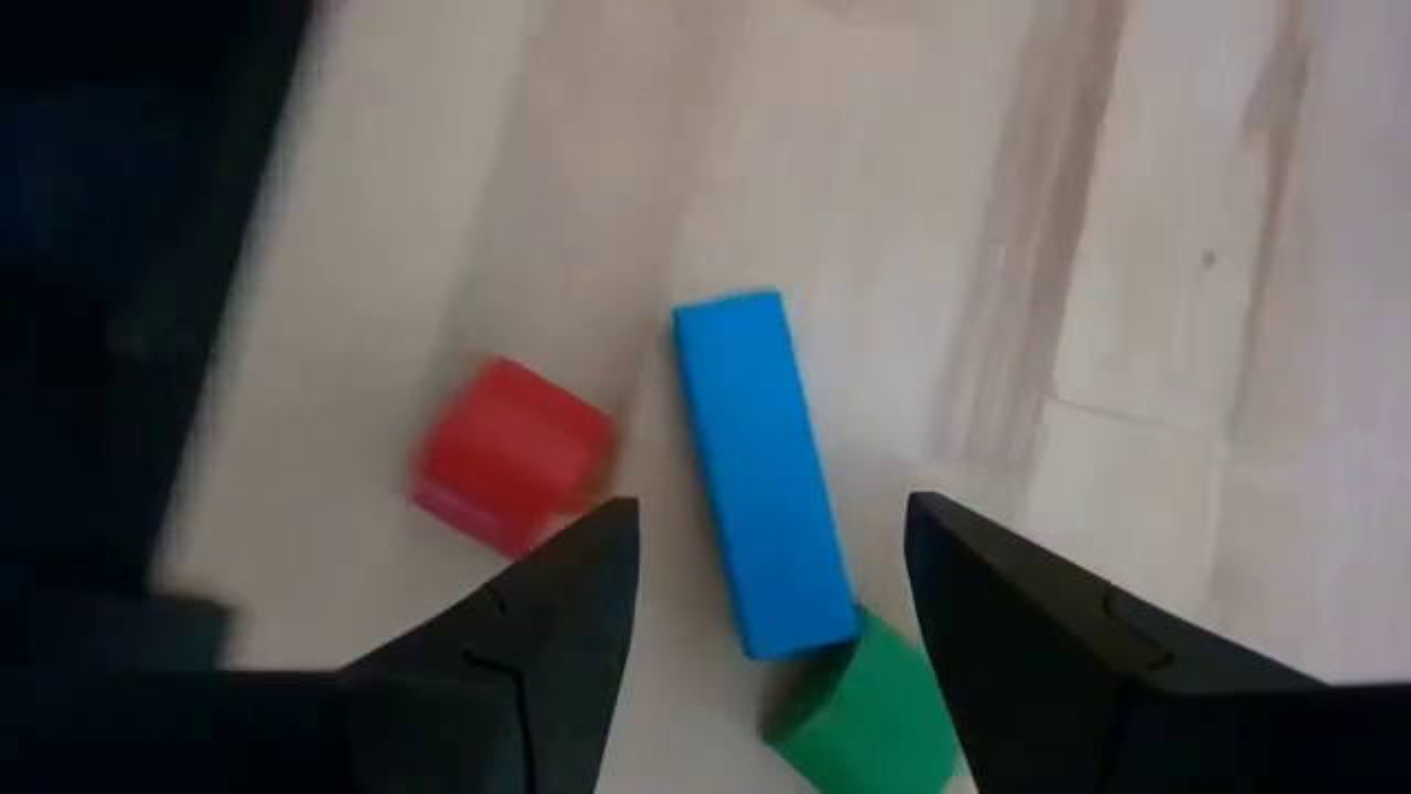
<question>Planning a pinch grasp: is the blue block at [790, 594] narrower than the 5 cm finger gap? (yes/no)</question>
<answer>Yes</answer>
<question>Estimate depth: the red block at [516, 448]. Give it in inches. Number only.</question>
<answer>5.4</answer>
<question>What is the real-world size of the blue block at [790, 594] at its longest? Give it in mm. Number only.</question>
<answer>72</answer>
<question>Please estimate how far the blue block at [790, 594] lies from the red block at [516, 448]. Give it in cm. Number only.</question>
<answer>6.1</answer>
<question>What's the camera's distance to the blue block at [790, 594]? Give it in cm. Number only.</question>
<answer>14.3</answer>
